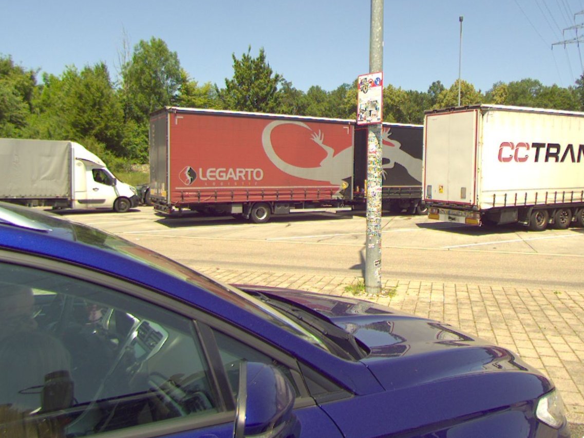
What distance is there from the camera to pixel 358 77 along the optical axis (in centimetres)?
650

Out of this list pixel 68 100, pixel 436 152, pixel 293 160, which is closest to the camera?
pixel 436 152

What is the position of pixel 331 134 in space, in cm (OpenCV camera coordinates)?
(160, -332, 2043)

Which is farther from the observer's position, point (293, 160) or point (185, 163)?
point (293, 160)

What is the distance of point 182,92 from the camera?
41084mm

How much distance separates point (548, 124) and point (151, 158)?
560 inches

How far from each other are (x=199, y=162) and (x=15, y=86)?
35109 mm

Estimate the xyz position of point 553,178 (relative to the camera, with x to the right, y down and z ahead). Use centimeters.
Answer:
(923, -137, 1748)

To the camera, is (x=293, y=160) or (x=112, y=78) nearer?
(x=293, y=160)

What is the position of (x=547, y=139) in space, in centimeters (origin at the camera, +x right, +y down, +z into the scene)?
(882, -264, 1708)

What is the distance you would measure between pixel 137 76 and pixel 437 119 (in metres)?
30.2

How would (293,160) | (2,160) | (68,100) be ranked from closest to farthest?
(293,160) < (2,160) < (68,100)

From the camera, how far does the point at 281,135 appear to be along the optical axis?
19.4 m

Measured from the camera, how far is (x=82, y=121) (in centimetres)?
3652

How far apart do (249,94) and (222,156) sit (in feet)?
92.0

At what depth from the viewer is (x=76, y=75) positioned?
3775 cm

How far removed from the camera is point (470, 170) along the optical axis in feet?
50.6

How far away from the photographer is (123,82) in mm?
44808

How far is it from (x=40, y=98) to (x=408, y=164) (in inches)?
1380

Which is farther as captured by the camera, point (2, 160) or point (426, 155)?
point (2, 160)

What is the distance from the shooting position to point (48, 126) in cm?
3776

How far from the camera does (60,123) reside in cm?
3941

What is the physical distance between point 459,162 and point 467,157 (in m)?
0.31
